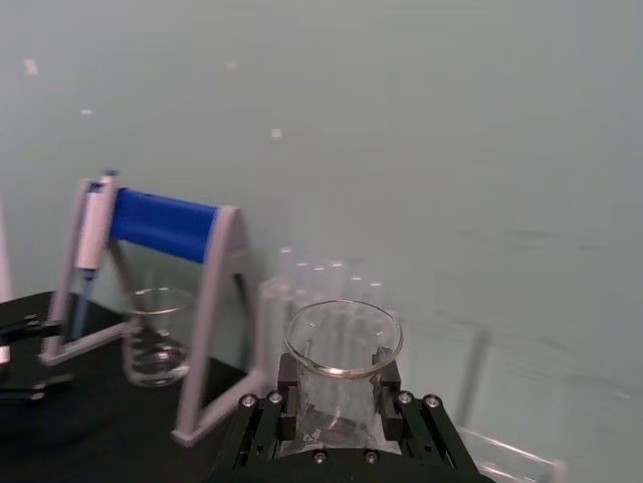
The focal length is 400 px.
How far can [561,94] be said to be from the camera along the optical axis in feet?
1.130

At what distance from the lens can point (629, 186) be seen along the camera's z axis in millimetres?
331

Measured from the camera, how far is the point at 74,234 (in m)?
0.559

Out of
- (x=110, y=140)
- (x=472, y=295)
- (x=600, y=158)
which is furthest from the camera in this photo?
(x=110, y=140)

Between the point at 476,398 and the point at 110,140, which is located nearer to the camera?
the point at 476,398

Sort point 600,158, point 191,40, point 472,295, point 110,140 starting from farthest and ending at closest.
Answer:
point 110,140, point 191,40, point 472,295, point 600,158

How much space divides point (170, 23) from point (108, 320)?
51.9cm

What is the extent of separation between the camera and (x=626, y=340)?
1.155ft

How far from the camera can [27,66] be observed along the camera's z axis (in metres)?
0.771

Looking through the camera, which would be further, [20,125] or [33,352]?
[20,125]

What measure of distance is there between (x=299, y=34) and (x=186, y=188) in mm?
284

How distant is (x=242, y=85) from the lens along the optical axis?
518mm

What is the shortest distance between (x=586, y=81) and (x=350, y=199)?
249 millimetres

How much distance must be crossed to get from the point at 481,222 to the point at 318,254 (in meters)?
0.200

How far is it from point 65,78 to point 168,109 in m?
0.278

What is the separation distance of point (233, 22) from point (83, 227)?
0.338 meters

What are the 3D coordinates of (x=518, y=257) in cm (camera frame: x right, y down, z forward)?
(19.5, 1.5, 38.5)

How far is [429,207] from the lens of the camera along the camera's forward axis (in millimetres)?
422

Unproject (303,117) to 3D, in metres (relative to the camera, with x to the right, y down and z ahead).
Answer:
(-0.018, -0.151, 0.480)

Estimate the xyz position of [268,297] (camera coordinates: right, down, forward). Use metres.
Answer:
(-0.059, 0.065, 0.467)

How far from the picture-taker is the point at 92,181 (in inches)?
21.02

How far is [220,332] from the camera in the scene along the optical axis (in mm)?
628

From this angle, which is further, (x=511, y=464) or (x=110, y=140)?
(x=110, y=140)
